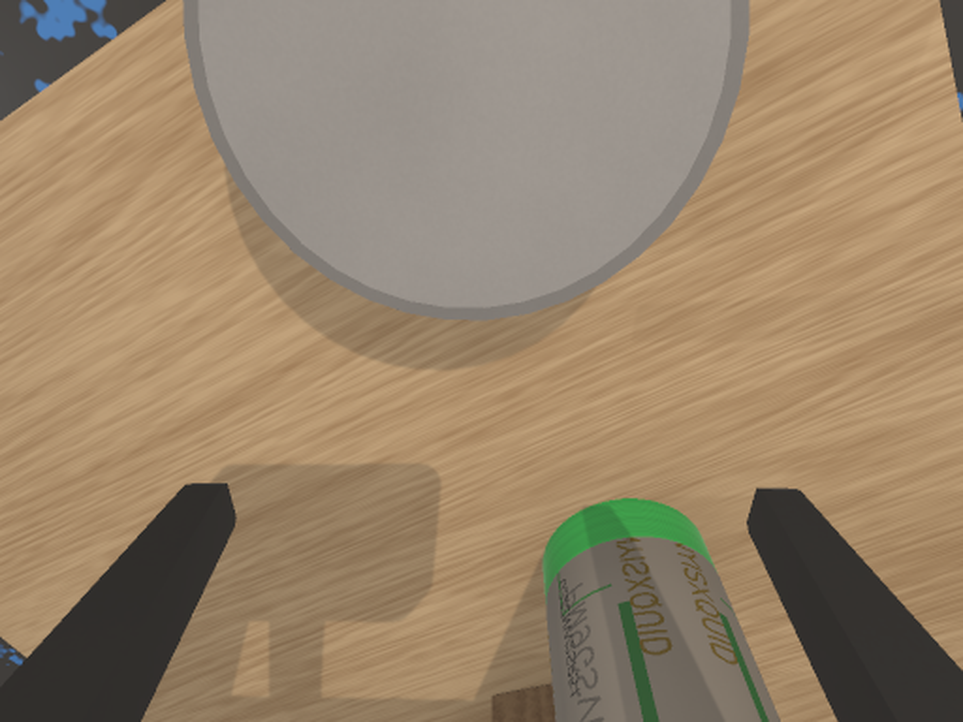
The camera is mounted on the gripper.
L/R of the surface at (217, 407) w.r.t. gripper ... Left.
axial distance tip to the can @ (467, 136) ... 26 mm.
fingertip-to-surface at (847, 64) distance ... 109 mm.
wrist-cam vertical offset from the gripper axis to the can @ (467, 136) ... Up: 51 mm.
